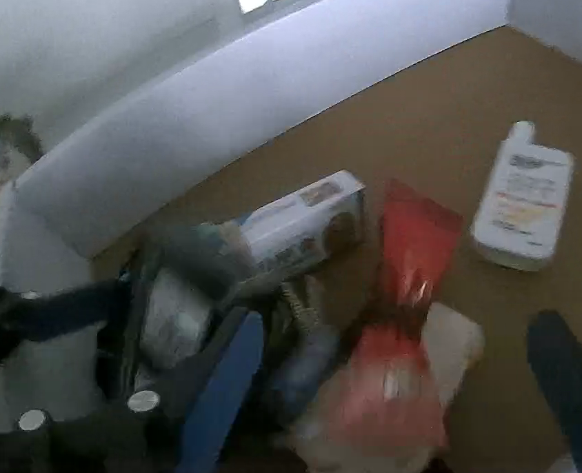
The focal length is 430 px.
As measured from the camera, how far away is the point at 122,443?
0.072 meters

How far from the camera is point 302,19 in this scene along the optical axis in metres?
0.311

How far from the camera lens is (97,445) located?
7.1 cm

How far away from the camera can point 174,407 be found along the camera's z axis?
0.081 meters

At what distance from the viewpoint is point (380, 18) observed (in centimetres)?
32.5

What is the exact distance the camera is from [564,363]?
73 mm

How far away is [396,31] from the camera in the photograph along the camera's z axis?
334 millimetres
